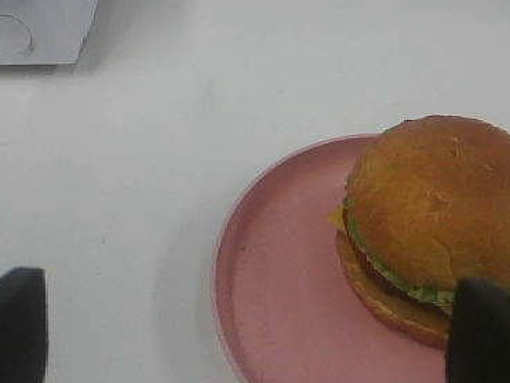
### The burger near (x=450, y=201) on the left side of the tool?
nope

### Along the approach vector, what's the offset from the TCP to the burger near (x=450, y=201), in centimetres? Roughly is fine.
19 centimetres

